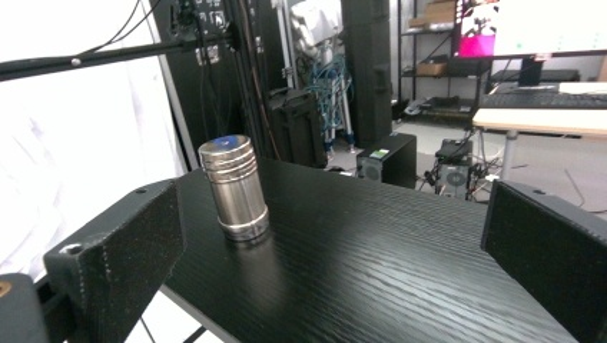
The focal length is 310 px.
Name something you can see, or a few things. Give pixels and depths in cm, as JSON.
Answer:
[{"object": "can", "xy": [234, 187], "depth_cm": 23.7}]

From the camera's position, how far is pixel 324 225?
26.1 centimetres

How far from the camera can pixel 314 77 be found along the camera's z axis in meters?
2.357

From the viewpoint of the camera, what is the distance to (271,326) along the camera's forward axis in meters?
0.180

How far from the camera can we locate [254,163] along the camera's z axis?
243mm

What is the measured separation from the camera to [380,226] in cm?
25.0

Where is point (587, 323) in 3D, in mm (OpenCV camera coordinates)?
(59, 32, 64)

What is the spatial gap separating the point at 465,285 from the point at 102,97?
1.805 metres

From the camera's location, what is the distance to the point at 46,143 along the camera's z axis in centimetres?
142.7

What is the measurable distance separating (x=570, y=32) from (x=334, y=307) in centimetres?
147.3

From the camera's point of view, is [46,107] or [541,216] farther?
[46,107]

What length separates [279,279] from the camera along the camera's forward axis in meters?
0.213

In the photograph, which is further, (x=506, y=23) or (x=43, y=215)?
(x=43, y=215)

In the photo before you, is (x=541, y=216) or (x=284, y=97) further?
(x=284, y=97)

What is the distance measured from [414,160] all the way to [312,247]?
69.68 inches

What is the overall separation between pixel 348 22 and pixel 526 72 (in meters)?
1.280

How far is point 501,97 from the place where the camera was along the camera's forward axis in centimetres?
124.4

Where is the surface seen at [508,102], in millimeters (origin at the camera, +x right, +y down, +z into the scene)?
(790, -262, 1187)
